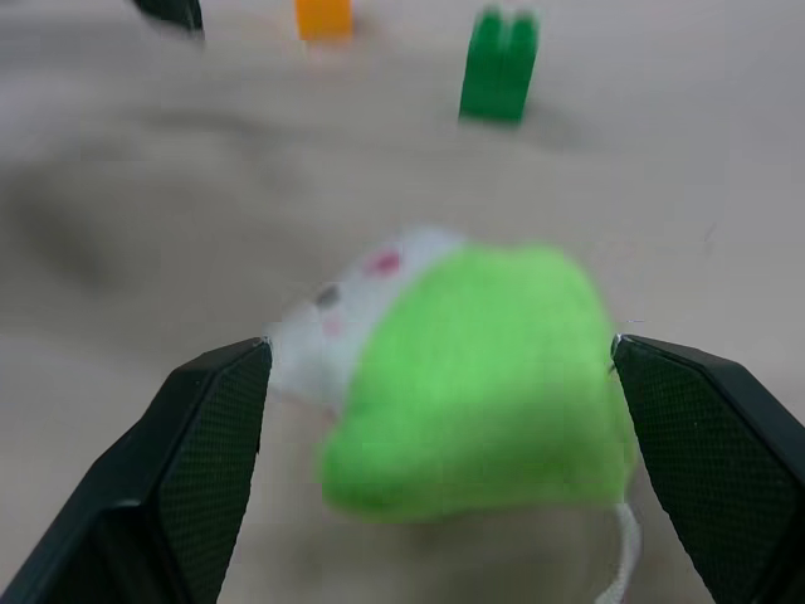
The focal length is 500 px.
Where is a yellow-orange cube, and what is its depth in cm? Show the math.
Location: (315, 24)
Opposite edges: (297, 20), (351, 20)
Size in the image = 351 - 297 = 54 px
Physical size ≈ 3.2 cm
Depth = focal length × physical size / size in the image = 500 × 3.2 / 54 = 29.6 cm
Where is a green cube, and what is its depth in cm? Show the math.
Location: (501, 55)
Opposite edges: (467, 60), (532, 71)
Size in the image = √((532 - 467)² + (71 - 60)²) = 66 px
Physical size ≈ 3.1 cm
Depth = focal length × physical size / size in the image = 500 × 3.1 / 66 = 23.5 cm
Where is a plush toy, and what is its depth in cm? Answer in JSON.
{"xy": [454, 351], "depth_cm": 11.1}
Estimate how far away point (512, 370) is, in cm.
10.6
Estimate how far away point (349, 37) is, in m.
0.31
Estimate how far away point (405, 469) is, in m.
0.10
